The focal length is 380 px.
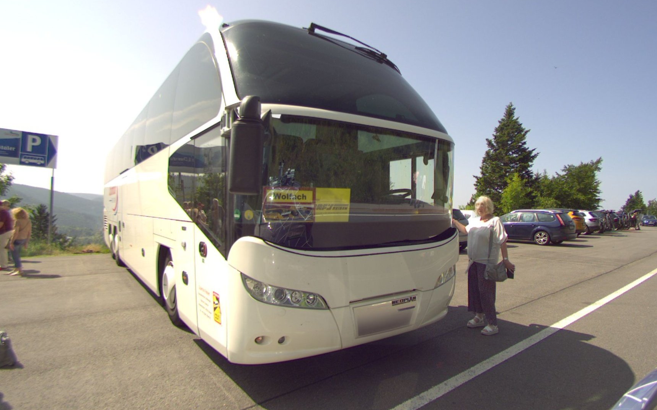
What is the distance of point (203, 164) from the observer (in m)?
4.26

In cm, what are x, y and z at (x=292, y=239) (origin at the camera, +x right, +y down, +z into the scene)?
(-27, 25, 288)

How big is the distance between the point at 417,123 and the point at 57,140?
1587 cm

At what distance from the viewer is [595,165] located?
5558cm

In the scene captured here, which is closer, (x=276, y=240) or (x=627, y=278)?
(x=276, y=240)

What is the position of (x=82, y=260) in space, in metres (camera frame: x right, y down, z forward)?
(-7.03, 1.53, 10.91)

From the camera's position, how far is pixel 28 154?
553 inches

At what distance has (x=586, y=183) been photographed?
5504cm

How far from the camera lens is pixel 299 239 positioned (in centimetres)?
291

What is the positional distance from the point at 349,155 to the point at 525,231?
14.9 metres

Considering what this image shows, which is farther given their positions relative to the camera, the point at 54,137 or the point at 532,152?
the point at 532,152

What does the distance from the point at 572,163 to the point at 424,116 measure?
6552cm

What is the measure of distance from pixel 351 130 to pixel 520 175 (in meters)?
36.8

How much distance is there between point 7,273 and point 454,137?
1018 cm

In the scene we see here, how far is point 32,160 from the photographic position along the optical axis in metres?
14.1

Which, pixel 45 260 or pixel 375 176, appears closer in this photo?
pixel 375 176

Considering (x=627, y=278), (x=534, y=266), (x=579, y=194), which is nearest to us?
(x=627, y=278)

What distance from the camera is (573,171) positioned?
185 ft

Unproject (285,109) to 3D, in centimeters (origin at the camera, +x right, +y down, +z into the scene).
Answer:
(-32, -69, 286)

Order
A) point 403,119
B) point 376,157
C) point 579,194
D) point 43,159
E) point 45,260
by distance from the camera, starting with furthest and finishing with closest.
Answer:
point 579,194 → point 43,159 → point 45,260 → point 376,157 → point 403,119

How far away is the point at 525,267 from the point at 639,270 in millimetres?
2610

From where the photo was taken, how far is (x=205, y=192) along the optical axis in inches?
157

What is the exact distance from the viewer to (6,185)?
16476 mm
